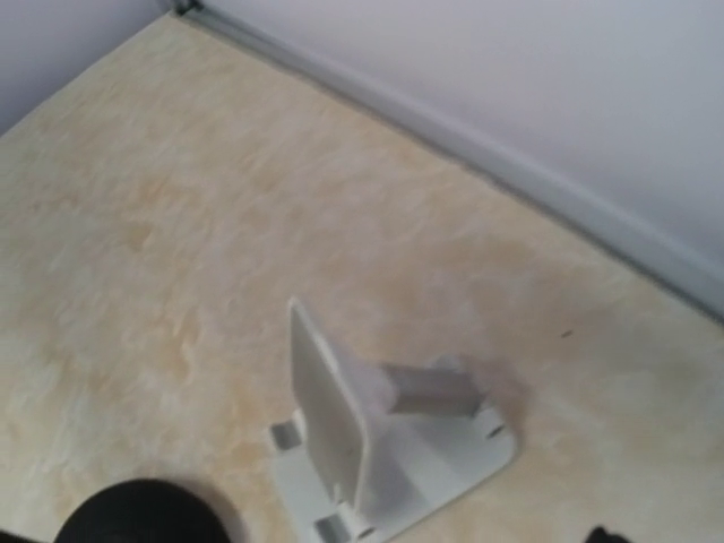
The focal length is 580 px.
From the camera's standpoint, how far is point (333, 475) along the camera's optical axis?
0.222m

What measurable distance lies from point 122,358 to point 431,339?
0.657ft

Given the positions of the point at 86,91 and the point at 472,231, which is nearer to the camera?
the point at 472,231

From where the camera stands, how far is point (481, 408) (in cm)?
25.0

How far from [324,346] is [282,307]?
0.162 metres

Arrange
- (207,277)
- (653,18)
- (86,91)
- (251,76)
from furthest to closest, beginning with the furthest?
(86,91)
(251,76)
(207,277)
(653,18)

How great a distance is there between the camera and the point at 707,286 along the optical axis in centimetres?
28.4

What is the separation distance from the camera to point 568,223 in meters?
0.326

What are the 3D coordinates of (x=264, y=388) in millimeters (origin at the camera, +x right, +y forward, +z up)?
(-51, 316, -65)

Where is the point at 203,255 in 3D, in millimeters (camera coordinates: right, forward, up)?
(-106, 390, 12)

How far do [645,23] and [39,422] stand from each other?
41.3 centimetres

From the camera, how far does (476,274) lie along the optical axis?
320 millimetres

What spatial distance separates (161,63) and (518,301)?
468 mm

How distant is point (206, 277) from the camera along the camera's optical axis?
1.236 ft

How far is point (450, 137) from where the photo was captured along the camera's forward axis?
0.404 m

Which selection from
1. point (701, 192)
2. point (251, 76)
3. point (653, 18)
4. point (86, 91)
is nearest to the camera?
point (653, 18)

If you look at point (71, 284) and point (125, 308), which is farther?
point (71, 284)

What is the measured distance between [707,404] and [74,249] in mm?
446

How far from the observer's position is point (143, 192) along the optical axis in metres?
0.453

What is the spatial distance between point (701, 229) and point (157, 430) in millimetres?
322

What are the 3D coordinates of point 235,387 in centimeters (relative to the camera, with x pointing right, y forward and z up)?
(-6.9, 32.1, -6.6)

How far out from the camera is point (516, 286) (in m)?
0.309

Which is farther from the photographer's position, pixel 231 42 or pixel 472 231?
pixel 231 42
